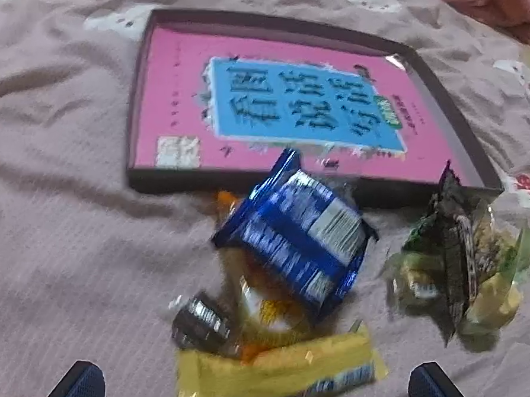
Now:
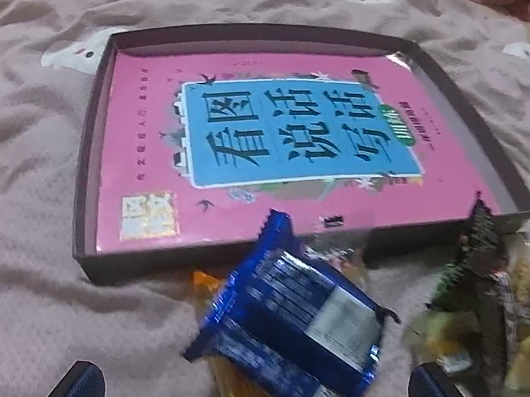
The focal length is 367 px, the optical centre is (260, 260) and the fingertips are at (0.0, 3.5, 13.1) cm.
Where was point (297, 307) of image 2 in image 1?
[303, 211]
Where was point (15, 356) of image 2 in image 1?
[57, 245]
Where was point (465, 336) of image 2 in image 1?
[433, 272]
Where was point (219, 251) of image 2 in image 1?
[241, 177]
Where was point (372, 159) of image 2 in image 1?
[364, 134]
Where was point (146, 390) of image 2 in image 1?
[170, 282]
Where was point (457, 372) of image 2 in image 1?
[426, 299]
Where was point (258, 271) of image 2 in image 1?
[276, 183]
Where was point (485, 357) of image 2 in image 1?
[449, 288]
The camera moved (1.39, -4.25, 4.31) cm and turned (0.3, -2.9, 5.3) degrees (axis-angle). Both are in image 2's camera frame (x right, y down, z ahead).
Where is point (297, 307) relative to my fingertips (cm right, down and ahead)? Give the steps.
Match in image 1: (303, 211)
Lens distortion: small
Without the rotation = (303, 211) rotated by (-0.3, 2.9, -5.3) degrees = (317, 208)
Disparity in y = 208 - 307 = -99 px
Pixels from centre = 208 - 260 = -52 px
Depth = (focal length × move down - pixels from centre × move ahead) / disparity = (367 × (-4.25) - (-52) × 4.31) / (-99) = (-1559.75 - (-224.12)) / (-99) = -1335.63 / (-99) = 13.5 cm
Right of the camera = (x - centre x) × depth / focal length = (297 - 260) × 13.5 / 367 = 1.4 cm
Down from the camera = (y - centre y) × depth / focal length = (307 - 260) × 13.5 / 367 = 1.7 cm
Offset = (right, down, depth) - fingertips = (1.4, 1.7, 13.5) - (0.0, 3.5, 13.1) = (1.4, -1.8, 0.4) cm
Between the fingers? maybe
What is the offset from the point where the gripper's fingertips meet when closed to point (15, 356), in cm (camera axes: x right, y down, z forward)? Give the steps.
Match in image 1: (57, 245)
Lens distortion: too large to triangulate
Depth by eye ≈ 14.2 cm
Right of the camera ≈ -11.7 cm
Down from the camera ≈ 4.6 cm
Offset = (right, down, depth) - fingertips = (-11.7, 4.6, 14.2) - (0.0, 3.5, 13.1) = (-11.7, 1.1, 1.1) cm
Between the fingers? no
